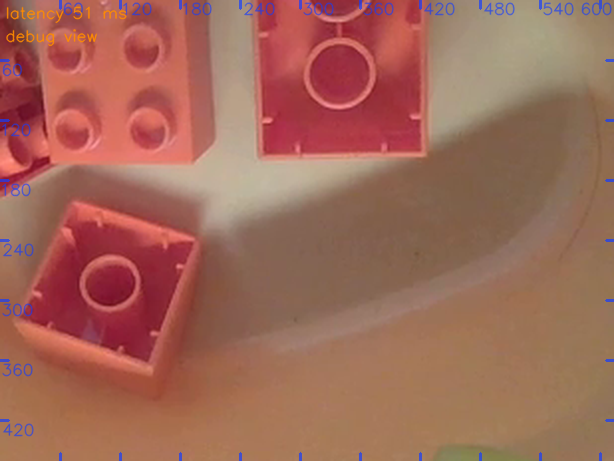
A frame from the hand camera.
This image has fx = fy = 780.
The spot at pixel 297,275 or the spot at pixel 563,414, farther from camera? the spot at pixel 297,275
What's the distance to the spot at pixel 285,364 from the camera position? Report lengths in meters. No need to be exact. 0.18 m
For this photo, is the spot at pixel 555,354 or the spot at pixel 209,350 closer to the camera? the spot at pixel 555,354
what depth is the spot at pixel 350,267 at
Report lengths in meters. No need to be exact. 0.18 m
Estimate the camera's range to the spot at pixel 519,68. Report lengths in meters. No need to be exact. 0.16 m
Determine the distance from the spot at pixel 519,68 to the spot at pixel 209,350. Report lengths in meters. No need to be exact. 0.09 m
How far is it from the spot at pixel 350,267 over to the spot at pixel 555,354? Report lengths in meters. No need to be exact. 0.05 m
